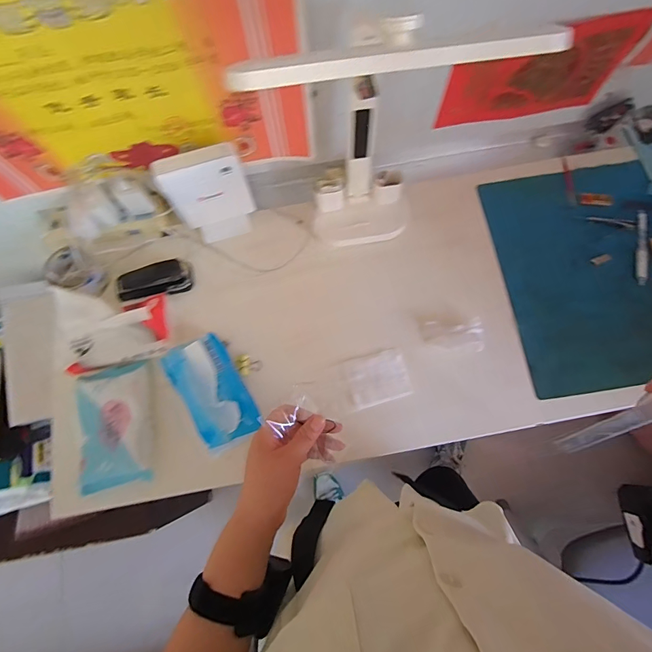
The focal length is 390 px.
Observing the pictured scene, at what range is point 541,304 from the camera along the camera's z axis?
635 mm

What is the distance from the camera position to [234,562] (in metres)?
0.36

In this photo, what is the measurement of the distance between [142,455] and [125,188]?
1.342 feet

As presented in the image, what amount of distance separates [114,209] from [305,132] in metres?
0.34

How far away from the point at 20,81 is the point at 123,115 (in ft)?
0.36

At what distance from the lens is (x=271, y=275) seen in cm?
66.1

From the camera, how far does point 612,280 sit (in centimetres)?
64.8

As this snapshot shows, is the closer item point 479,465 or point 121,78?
point 121,78

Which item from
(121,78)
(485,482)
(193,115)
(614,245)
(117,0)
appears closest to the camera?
(117,0)

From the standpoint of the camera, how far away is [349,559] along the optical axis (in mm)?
318

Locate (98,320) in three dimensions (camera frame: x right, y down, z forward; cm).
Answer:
(-33.5, -0.8, 57.9)

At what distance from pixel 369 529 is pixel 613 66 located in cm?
73.8

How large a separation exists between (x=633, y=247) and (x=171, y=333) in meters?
0.78

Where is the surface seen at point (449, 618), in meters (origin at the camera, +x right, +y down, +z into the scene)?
(0.072, 0.171, 0.230)

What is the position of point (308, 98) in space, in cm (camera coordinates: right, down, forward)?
(-2.5, -31.4, 54.2)

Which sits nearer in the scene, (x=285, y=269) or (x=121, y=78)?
(x=121, y=78)

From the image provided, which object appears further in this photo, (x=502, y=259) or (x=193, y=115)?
(x=502, y=259)

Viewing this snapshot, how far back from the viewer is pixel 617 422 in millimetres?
436

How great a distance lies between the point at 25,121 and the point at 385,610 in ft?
2.17

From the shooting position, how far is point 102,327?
57.9 centimetres

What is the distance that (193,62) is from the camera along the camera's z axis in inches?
18.53

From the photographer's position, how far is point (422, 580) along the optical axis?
267 millimetres

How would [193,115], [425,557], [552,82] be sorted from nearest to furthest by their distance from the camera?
[425,557], [193,115], [552,82]
